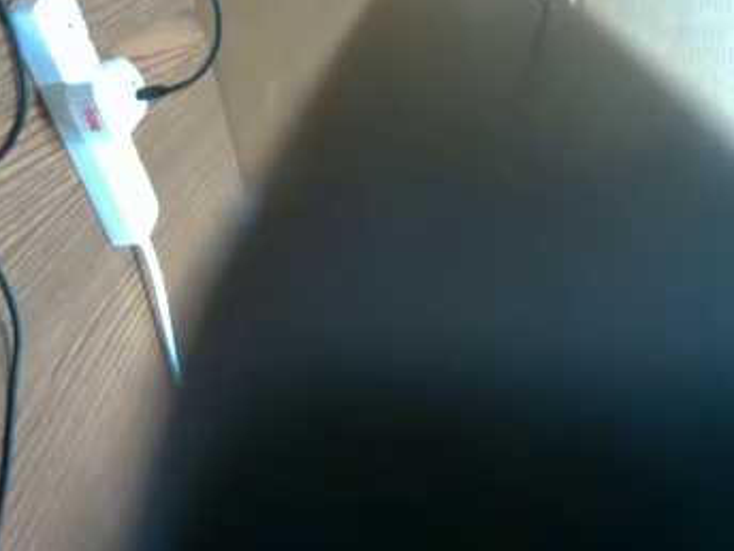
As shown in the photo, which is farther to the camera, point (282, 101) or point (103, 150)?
point (282, 101)

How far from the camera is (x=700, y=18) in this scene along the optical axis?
0.775 metres

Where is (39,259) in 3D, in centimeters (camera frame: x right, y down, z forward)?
(-23.1, -1.1, 49.7)

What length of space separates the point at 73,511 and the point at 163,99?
0.406 metres

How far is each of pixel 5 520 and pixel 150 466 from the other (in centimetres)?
19.2

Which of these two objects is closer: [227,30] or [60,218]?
[60,218]

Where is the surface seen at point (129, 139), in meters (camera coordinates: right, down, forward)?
(-0.197, -0.113, 0.582)

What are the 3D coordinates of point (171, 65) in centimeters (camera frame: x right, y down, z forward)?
(-20.6, -22.3, 73.7)

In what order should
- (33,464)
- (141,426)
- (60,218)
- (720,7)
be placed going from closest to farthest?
(33,464), (60,218), (141,426), (720,7)

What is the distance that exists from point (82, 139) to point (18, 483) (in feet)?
0.813

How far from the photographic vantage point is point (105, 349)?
57.6cm

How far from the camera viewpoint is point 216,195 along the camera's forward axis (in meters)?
0.839

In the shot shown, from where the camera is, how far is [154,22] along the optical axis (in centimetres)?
70.5

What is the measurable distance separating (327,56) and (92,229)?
0.407 metres

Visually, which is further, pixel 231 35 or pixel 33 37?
pixel 231 35

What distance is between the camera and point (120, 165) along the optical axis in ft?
1.856

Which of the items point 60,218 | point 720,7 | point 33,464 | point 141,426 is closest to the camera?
point 33,464

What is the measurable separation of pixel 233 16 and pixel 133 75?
33.5cm

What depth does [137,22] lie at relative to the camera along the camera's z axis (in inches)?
26.32

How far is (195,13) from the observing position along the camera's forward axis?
813 millimetres

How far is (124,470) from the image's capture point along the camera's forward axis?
0.588 meters

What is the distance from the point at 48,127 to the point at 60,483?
25.9 centimetres

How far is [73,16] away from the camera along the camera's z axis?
1.690 ft
